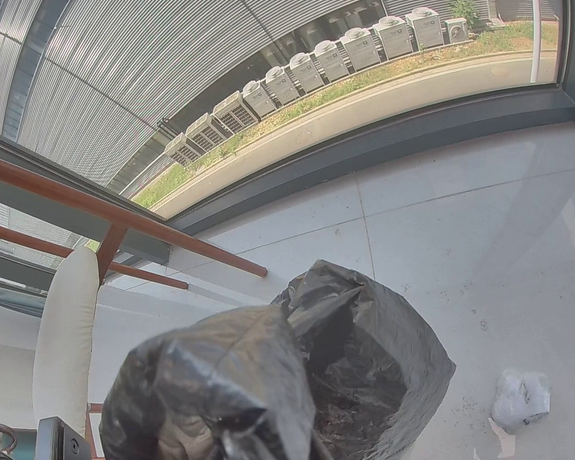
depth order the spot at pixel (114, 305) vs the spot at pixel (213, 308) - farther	The spot at pixel (114, 305).
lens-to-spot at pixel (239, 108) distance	558 mm.
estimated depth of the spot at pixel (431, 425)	294 mm.
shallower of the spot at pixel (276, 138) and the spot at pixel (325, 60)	The spot at pixel (325, 60).
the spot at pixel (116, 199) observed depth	772 mm.
